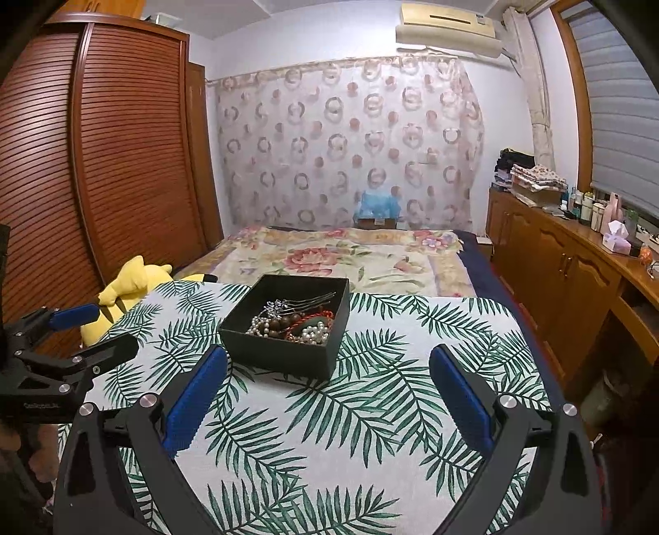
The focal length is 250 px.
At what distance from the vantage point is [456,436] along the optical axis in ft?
0.590

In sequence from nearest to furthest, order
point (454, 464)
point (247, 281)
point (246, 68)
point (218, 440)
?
point (454, 464) < point (218, 440) < point (247, 281) < point (246, 68)

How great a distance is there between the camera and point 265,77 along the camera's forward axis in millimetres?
1646

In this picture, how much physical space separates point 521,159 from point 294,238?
179.6 cm

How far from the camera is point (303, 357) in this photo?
246 mm

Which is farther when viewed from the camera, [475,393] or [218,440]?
[218,440]

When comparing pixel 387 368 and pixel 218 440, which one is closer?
pixel 218 440

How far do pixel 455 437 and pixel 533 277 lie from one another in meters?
1.507

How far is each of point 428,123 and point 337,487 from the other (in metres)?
2.170

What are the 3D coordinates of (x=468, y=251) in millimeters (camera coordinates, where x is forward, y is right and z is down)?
(1172, 728, -137)

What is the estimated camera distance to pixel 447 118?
1.564 meters

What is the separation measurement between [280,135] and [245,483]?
7.380ft

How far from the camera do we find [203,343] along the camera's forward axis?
0.322 meters

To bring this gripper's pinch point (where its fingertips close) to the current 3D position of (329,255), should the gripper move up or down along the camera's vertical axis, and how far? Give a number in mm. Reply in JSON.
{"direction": "up", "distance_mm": 144}

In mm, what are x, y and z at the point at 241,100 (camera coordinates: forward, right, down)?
(1771, -776, -1587)

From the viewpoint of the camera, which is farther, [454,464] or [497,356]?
[497,356]

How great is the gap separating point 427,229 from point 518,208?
2.713ft

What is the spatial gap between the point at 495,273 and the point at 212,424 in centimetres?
119.4

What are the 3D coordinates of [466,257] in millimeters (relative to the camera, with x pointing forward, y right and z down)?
(1127, 686, -103)

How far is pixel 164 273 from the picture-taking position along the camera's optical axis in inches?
29.33

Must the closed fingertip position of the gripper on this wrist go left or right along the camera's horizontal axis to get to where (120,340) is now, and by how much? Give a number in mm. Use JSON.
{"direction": "left", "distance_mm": 132}

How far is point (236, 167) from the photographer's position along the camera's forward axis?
6.850ft

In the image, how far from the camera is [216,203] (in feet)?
7.316

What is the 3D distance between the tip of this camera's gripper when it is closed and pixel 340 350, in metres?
0.179

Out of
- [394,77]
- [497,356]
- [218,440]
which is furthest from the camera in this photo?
[394,77]

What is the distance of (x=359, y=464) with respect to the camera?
0.174m

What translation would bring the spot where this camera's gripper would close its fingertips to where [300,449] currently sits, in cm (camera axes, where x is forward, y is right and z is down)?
(6.2, -2.6, 11.9)
